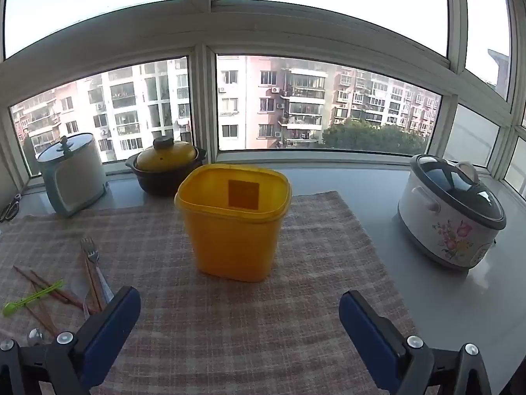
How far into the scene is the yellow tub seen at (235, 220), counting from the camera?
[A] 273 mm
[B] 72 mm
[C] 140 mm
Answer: [A] 273 mm
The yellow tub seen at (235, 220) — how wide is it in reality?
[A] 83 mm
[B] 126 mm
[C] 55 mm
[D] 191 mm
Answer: [B] 126 mm
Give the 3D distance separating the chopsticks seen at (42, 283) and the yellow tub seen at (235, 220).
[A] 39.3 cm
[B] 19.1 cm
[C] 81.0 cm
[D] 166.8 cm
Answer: [A] 39.3 cm
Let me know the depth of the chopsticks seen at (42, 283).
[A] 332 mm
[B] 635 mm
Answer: [A] 332 mm
